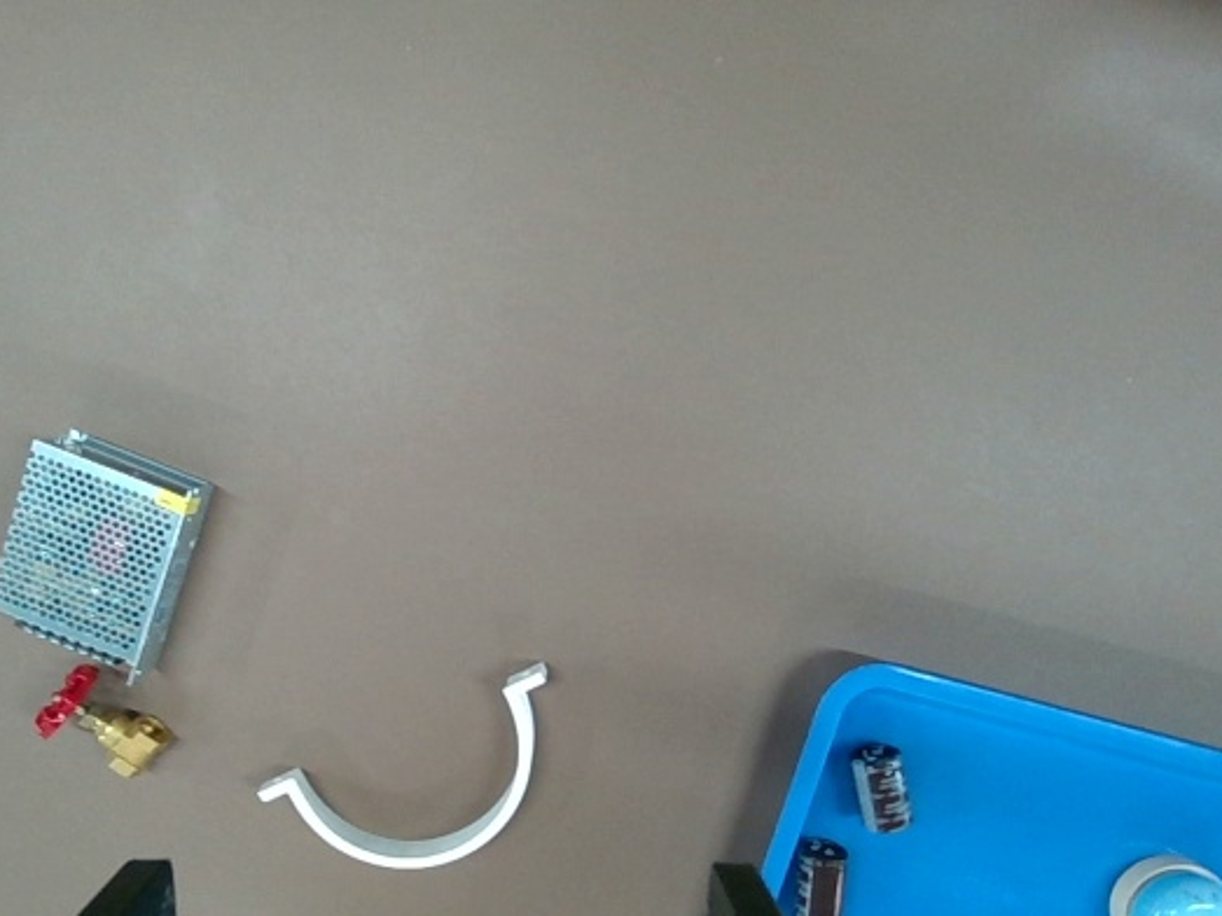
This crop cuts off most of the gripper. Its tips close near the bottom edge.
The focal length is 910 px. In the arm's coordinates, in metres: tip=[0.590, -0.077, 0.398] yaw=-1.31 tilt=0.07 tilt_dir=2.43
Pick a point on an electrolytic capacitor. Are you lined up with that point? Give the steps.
Electrolytic capacitor: pixel (877, 765)
Going straight down, the gripper lands at: (520, 587)
Gap right in the image ~ 0.209 m
Gap up in the image ~ -0.105 m
Image right, in the arm's axes = (cos(yaw), sin(yaw)) = (cos(-1.31), sin(-1.31)) = (0.258, -0.966)
Image up, in the arm's axes = (-sin(yaw), cos(yaw)) = (0.966, 0.258)
Move = gap right * image right + gap up * image up = 0.209 * (0.258, -0.966) + (-0.105) * (0.966, 0.258) = (-0.048, -0.229) m
Target = tip + move = (0.590, -0.077) + (-0.048, -0.229) = (0.542, -0.306) m
Length of the move = sqrt((-0.048)**2 + (-0.229)**2) = 0.234 m
Lined up (within 0.02 m)? 0.234 >= 0.02, so no
